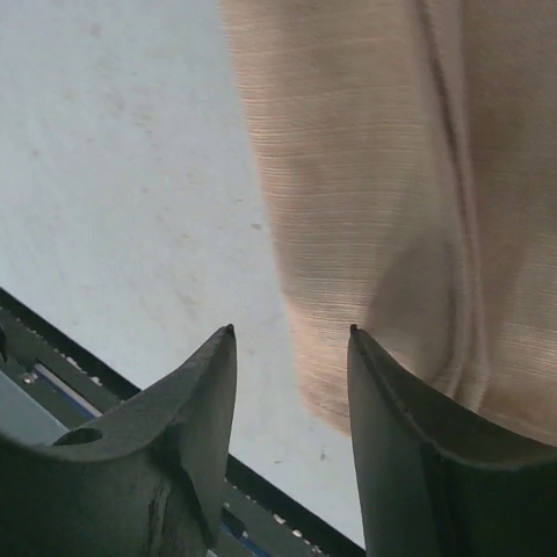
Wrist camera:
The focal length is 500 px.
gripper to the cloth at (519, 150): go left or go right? Right, judging by the image.
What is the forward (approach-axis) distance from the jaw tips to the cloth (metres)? Roughly 0.018 m.
